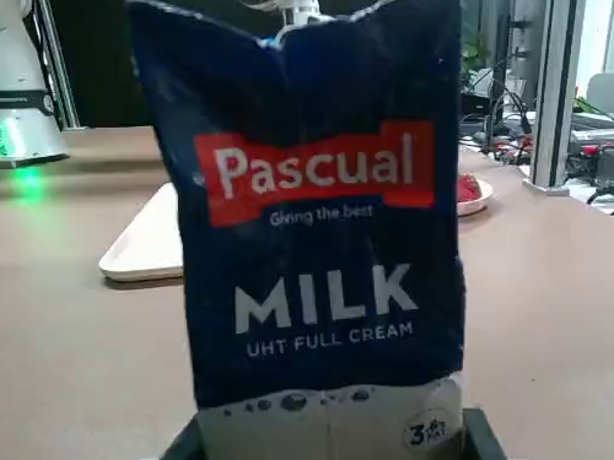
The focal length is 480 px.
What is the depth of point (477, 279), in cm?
43.8
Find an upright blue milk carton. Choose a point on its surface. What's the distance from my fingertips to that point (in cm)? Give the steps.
Where the fingertips would meet: at (345, 418), depth: about 15.6 cm
Upright blue milk carton: at (328, 263), depth: about 10.7 cm
Forward = object depth - fingertip depth = 10.7 - 15.6 = -4.9 cm
Right of the fingertips: about -0.1 cm
Down from the fingertips: about -5.2 cm
Total distance = sqrt(forward^2 + right^2 + down^2) = sqrt((-4.9)^2 + (-0.1)^2 + (-5.2)^2) = 7.1 cm
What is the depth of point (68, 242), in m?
0.551
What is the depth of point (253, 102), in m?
0.091
